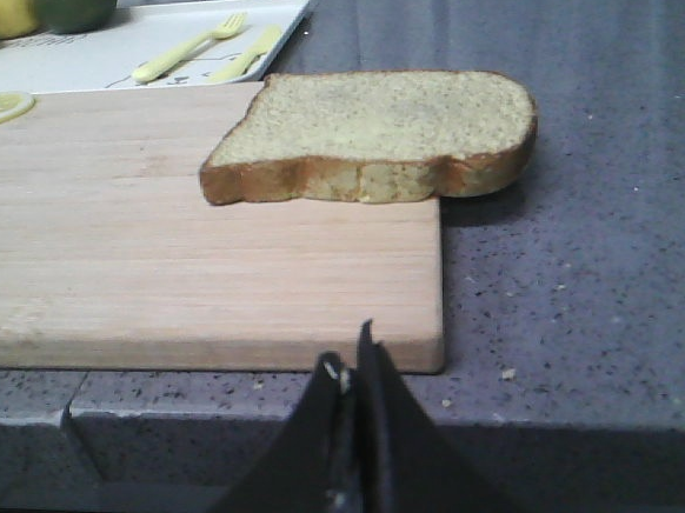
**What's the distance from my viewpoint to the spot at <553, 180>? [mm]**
approx. 275 mm

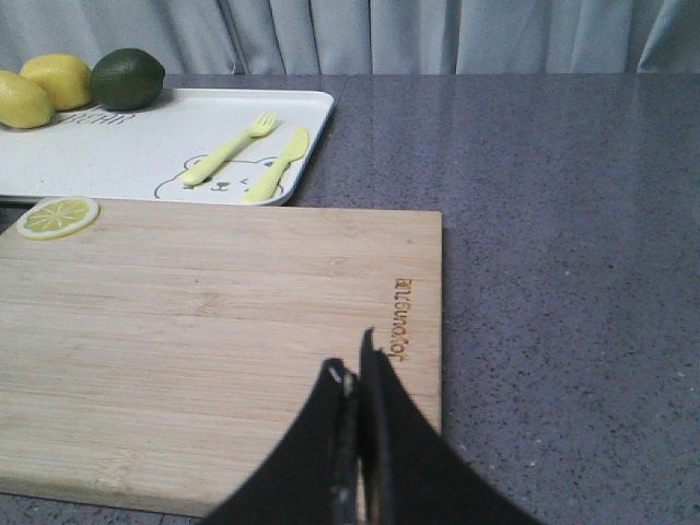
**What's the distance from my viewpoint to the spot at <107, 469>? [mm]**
approx. 246 mm

